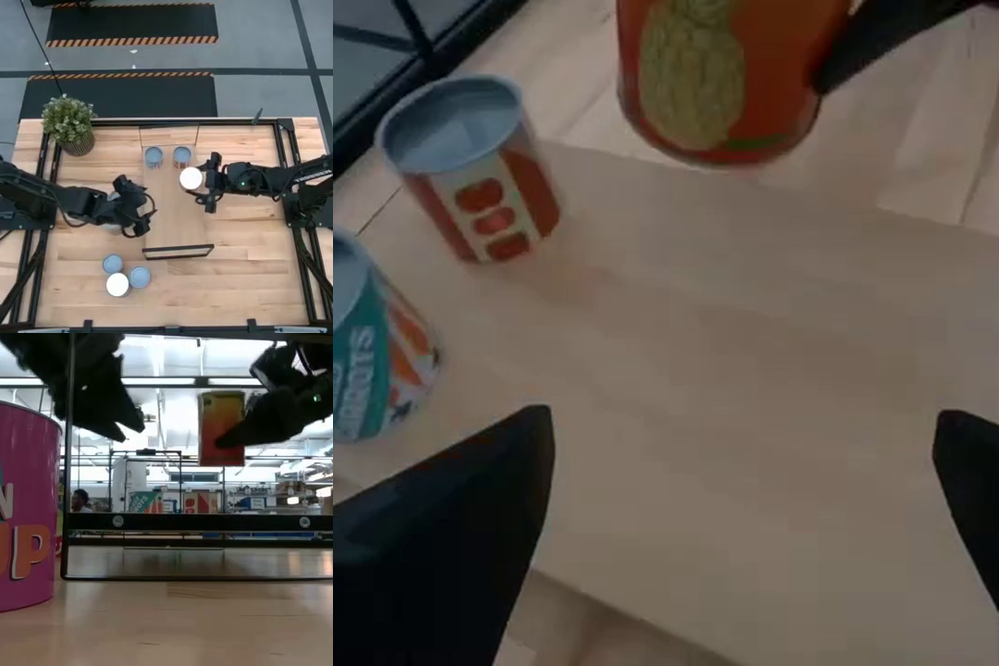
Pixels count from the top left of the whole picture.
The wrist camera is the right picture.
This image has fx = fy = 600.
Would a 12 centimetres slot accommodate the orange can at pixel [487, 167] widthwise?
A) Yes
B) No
A
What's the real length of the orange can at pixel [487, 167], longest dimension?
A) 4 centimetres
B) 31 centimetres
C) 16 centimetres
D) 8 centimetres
D
